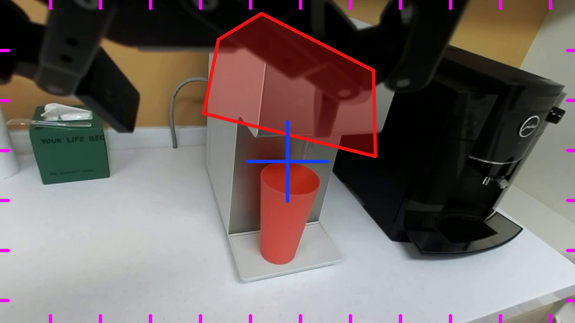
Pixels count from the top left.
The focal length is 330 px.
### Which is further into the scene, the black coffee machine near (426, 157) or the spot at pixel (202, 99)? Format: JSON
{"answer": "spot at pixel (202, 99)"}

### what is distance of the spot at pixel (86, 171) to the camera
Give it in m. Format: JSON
{"answer_m": 0.667}

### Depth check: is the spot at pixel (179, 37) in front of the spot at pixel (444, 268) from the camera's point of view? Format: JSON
{"answer": true}

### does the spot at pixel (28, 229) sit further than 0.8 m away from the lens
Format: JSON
{"answer": false}

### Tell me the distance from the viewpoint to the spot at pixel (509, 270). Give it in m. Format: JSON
{"answer_m": 0.627}

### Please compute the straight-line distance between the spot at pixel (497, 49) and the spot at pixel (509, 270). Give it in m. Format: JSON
{"answer_m": 0.747}

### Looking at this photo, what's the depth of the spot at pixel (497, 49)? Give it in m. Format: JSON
{"answer_m": 1.050}

